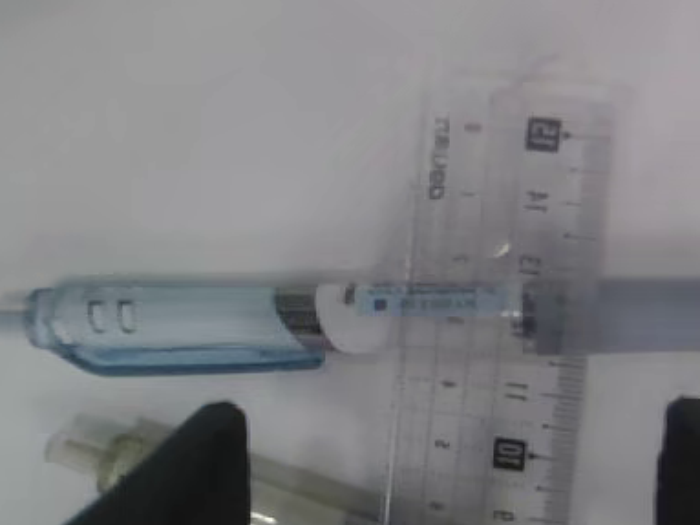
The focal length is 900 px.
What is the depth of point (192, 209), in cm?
15.5
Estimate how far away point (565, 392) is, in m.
0.150
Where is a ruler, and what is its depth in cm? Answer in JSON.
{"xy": [514, 161], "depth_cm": 14.7}
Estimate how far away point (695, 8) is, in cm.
14.1
